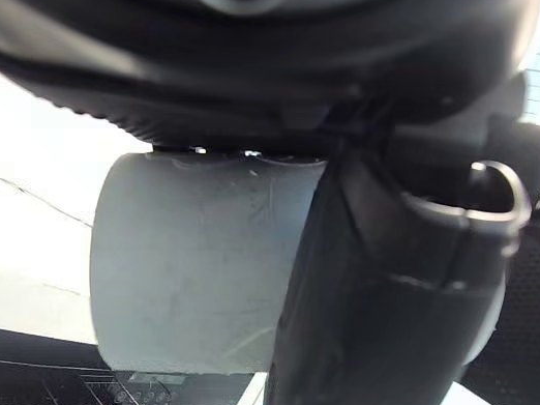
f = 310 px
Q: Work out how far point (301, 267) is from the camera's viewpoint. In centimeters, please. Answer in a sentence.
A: Looking through the camera, point (301, 267) is about 6.7 cm away.
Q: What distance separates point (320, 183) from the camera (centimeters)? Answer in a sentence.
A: The distance between the lens and point (320, 183) is 7.0 cm.
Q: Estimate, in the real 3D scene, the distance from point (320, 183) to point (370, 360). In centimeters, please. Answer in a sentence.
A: Point (370, 360) lies at a distance from point (320, 183) of about 3.7 cm.
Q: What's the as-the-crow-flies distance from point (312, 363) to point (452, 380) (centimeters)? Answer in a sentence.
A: Measured in 3D, the distance from point (312, 363) to point (452, 380) is 2.7 cm.
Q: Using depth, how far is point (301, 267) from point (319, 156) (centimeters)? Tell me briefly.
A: Straight-line distance, point (301, 267) to point (319, 156): 3.0 cm.
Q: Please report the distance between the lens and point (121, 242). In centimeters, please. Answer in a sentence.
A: Point (121, 242) lies at roughly 7.6 cm from the camera.
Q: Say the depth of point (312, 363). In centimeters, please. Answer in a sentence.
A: Point (312, 363) has a depth from the camera of 6.2 cm.
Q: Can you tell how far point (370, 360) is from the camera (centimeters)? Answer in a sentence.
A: In camera coordinates, point (370, 360) has a depth of 5.7 cm.
